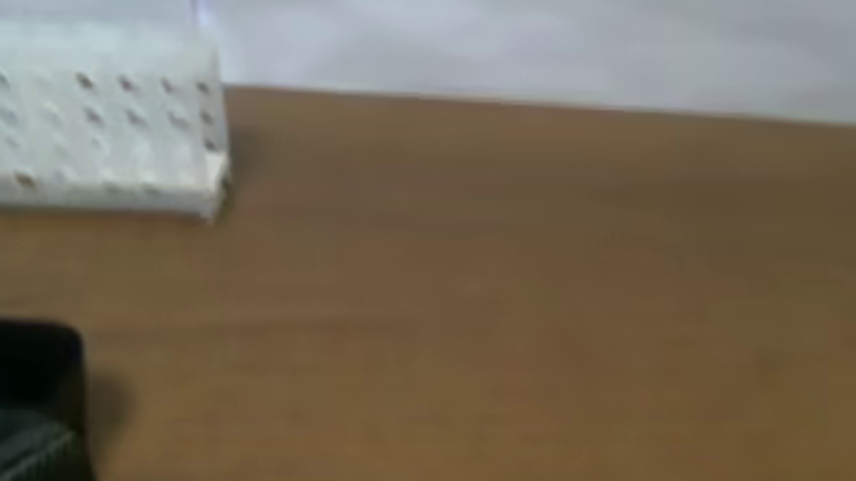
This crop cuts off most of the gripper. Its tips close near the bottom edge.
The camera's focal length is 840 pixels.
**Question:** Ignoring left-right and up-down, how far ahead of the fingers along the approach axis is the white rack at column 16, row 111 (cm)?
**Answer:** The white rack at column 16, row 111 is 30.8 centimetres ahead.

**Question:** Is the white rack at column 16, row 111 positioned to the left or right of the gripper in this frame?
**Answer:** That's left.

